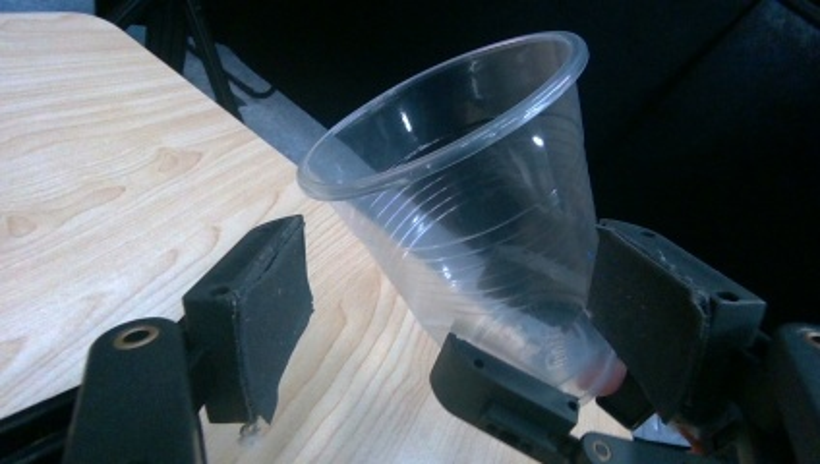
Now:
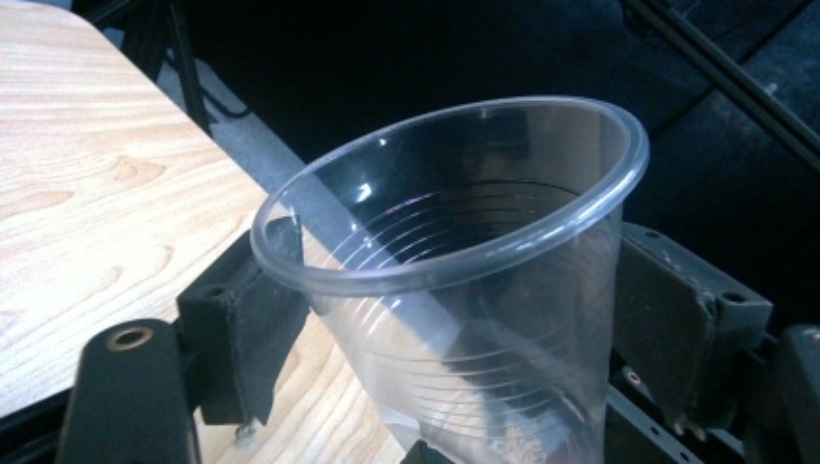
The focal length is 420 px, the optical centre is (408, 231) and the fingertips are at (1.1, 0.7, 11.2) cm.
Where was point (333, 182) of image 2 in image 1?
[351, 145]
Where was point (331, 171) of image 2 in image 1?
[351, 133]
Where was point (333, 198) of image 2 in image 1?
[357, 158]
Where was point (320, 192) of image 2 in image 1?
[344, 154]
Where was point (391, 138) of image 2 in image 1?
[398, 96]
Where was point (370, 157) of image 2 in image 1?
[382, 116]
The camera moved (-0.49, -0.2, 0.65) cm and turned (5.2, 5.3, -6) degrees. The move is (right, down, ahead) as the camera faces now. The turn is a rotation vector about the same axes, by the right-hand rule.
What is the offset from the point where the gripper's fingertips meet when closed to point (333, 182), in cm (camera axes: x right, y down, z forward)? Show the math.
Match in image 1: (351, 145)
Lens distortion: small
With the camera's turn undone = (351, 145) rotated by (-5.2, -5.3, 6) degrees = (319, 176)
Parallax in x = 319 - 333 = -14 px
Pixels from centre = 319 - 408 = -89 px
Depth = (focal length * move right - pixels from centre * move ahead) / parallax = (420 * (-0.49) - (-89) * 0.65) / (-14) = (-205.8 - (-57.85)) / (-14) = -147.95 / (-14) = 10.6 cm
Right of the camera = (x - centre x) * depth / focal length = (333 - 408) * 10.6 / 420 = -1.9 cm
Down from the camera = (y - centre y) * depth / focal length = (182 - 231) * 10.6 / 420 = -1.2 cm
From the fingertips = (right, down, depth) - fingertips = (-1.9, -1.2, 10.6) - (1.1, 0.7, 11.2) = (-3.0, -1.9, -0.6) cm
If I closed now, would that point be between the fingertips? no
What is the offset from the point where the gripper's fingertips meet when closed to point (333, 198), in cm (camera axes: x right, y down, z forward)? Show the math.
Match in image 1: (357, 158)
Lens distortion: small
With the camera's turn undone = (357, 158) rotated by (-5.2, -5.3, 6) degrees = (324, 189)
Parallax in x = 324 - 333 = -9 px, too small to triangulate
Depth by eye ~ 10.0 cm
Right of the camera = (x - centre x) * depth / focal length = (333 - 408) * 10.0 / 420 = -1.8 cm
Down from the camera = (y - centre y) * depth / focal length = (198 - 231) * 10.0 / 420 = -0.8 cm
From the fingertips = (right, down, depth) - fingertips = (-1.8, -0.8, 10.0) - (1.1, 0.7, 11.2) = (-2.9, -1.5, -1.2) cm
If I closed now, would that point be between the fingertips? maybe
